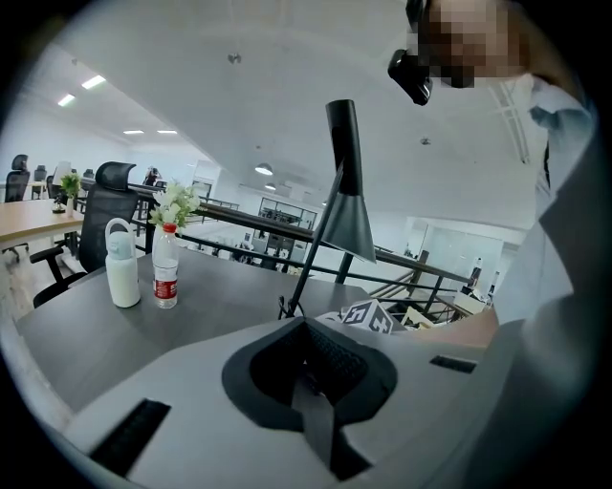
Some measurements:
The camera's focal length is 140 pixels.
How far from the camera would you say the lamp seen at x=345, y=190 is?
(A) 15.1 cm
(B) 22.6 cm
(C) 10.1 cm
(B) 22.6 cm

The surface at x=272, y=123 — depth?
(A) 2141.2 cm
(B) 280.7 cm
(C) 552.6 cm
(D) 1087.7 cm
(B) 280.7 cm

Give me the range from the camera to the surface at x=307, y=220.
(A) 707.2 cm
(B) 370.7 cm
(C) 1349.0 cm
(A) 707.2 cm

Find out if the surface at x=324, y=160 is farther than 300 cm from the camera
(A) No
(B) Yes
(B) Yes

